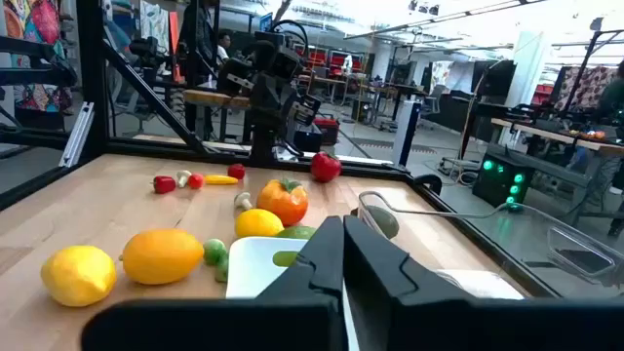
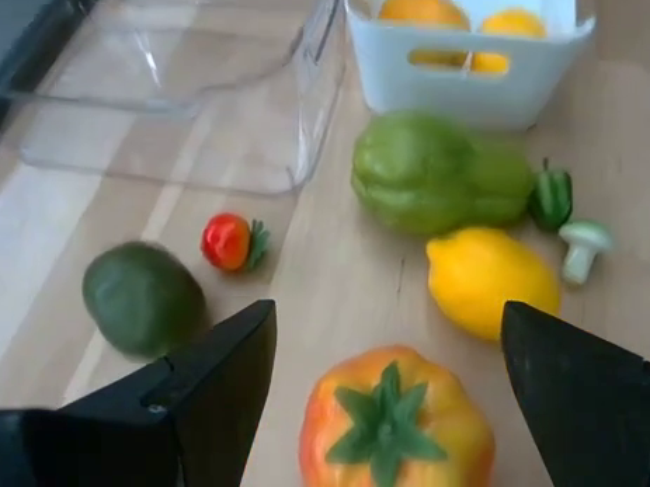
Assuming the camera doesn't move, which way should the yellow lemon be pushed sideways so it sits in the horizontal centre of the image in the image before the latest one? right
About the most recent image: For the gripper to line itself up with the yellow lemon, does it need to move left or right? right
